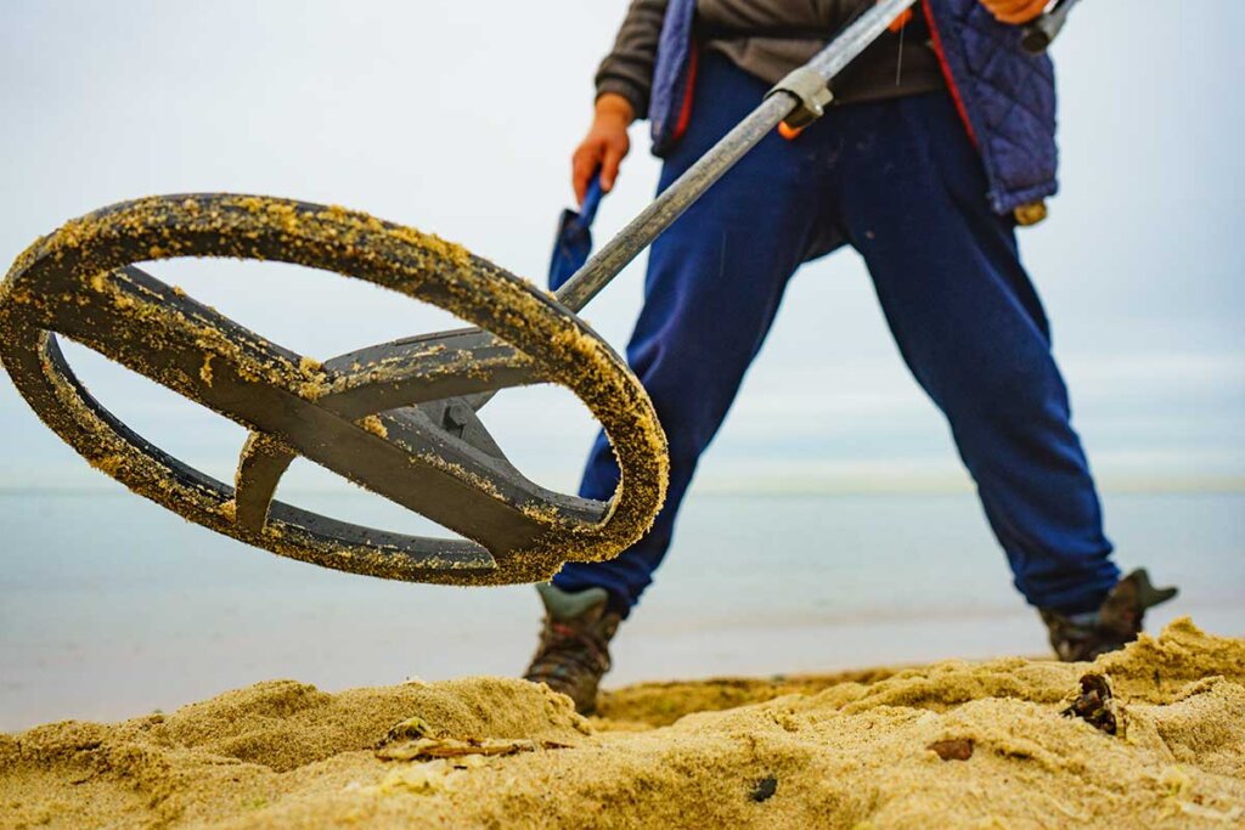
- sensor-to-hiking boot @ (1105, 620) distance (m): 2.1
